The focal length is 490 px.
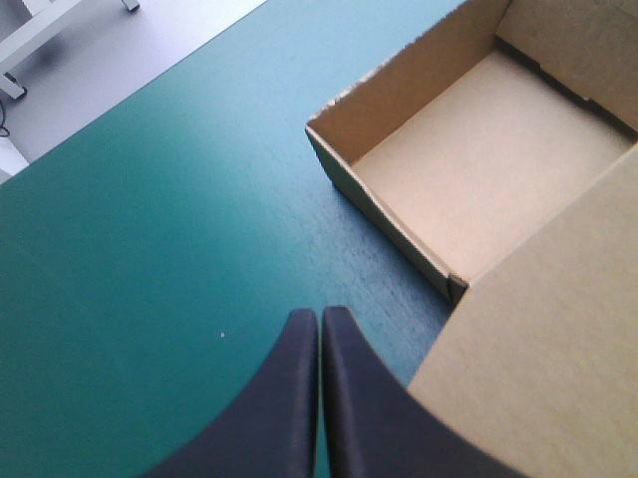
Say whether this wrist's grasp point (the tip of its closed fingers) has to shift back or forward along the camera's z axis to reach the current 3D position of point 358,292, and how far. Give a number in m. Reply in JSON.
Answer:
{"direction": "forward", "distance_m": 0.328}

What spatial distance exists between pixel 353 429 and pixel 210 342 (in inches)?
15.81

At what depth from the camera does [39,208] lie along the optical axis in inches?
21.82

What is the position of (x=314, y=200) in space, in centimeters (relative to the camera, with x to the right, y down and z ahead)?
(0.0, -1.4, 48.5)

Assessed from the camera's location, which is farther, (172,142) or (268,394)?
(172,142)

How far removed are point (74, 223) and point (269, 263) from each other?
0.753 feet

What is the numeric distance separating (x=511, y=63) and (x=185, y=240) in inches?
14.54

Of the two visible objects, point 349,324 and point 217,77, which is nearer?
point 349,324

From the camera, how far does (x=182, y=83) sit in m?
0.586

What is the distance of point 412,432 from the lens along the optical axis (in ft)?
0.223

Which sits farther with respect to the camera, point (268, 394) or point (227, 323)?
point (227, 323)

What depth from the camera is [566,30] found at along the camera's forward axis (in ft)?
1.374

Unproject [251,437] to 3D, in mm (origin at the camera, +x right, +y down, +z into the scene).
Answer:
(-9, 30, 67)

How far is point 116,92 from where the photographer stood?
1654 millimetres

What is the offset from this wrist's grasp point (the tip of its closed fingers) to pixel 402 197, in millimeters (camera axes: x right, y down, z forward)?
(80, -47, 340)

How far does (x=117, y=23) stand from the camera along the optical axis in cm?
178.0

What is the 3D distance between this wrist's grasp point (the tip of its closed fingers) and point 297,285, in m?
0.337

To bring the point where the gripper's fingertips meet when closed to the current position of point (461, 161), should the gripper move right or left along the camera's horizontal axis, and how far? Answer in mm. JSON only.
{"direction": "right", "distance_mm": 135}

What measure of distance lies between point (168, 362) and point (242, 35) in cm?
38.4

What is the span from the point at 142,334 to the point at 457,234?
11.98 inches

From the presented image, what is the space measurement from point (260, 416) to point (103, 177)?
53.6cm

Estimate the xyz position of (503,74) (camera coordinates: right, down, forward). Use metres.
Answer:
(0.185, -0.138, 0.487)

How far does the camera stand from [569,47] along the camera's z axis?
427mm

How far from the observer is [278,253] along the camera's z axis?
470mm

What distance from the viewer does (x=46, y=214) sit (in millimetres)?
548
